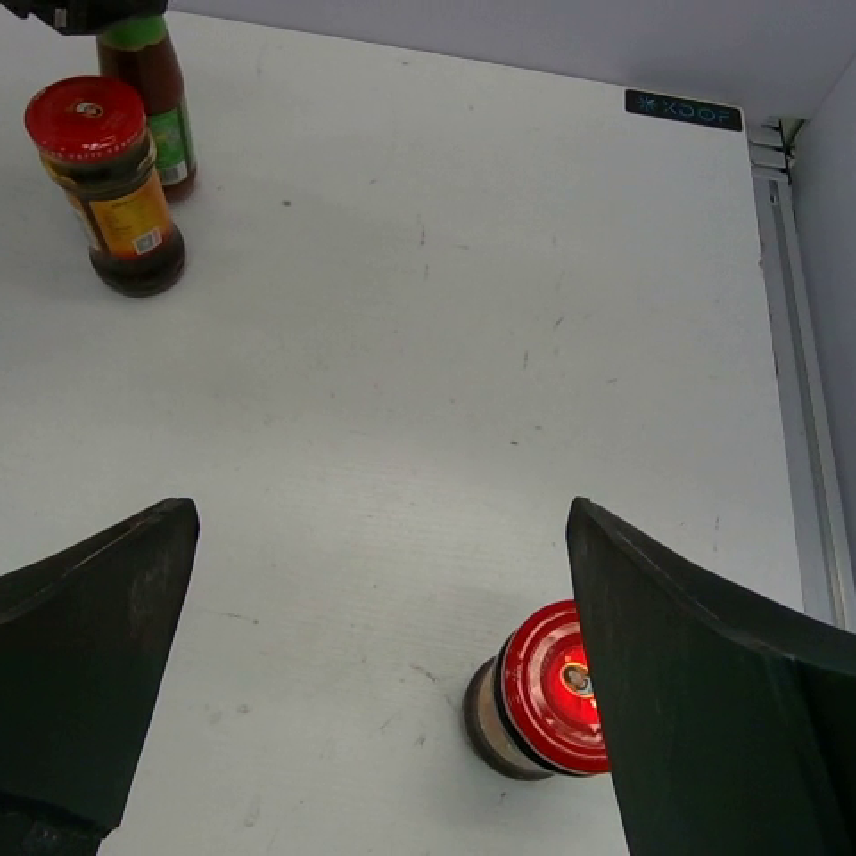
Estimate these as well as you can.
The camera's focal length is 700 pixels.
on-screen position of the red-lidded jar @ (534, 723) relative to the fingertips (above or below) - Below.
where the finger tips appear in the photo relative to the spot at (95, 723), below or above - Above.
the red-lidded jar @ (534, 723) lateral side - Right.
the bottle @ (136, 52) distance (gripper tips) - 40 centimetres.
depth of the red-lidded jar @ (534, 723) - 27 centimetres.
